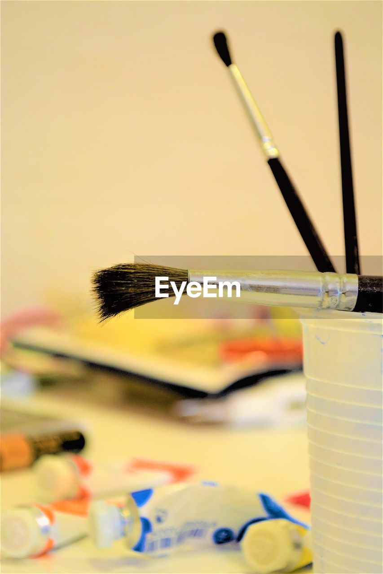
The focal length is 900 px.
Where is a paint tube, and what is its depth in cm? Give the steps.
Pixel: (100, 476)
Opposite edges: (34, 479), (194, 471)
Span in pixels = sqrt((194 - 34)^2 + (479 - 471)^2) = 160 px
Physical span ≈ 5.4 cm
Distance from the camera = focal length * physical span / span in pixels = 900 * 5.4 / 160 = 30.4 cm
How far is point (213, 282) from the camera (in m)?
0.216
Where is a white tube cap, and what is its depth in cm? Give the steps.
Pixel: (55, 477)
Opposite edges: (44, 455), (66, 497)
Span in pixels = sqrt((66 - 44)^2 + (497 - 455)^2) = 47 px
Physical span ≈ 1.6 cm
Distance from the camera = focal length * physical span / span in pixels = 900 * 1.6 / 47 = 30.6 cm
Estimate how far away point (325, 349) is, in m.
0.222
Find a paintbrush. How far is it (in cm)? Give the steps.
Pixel: (252, 288)
Opposite edges: (93, 283), (380, 290)
Span in pixels = sqrt((380 - 93)^2 + (290 - 283)^2) = 287 px
Physical span ≈ 6.9 cm
Distance from the camera = focal length * physical span / span in pixels = 900 * 6.9 / 287 = 21.6 cm
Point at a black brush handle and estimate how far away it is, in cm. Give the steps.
Pixel: (346, 164)
Opposite edges: (338, 32), (354, 272)
Span in pixels = sqrt((354 - 338)^2 + (272 - 32)^2) = 241 px
Physical span ≈ 6.6 cm
Distance from the camera = focal length * physical span / span in pixels = 900 * 6.6 / 241 = 24.6 cm
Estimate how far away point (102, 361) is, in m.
0.444
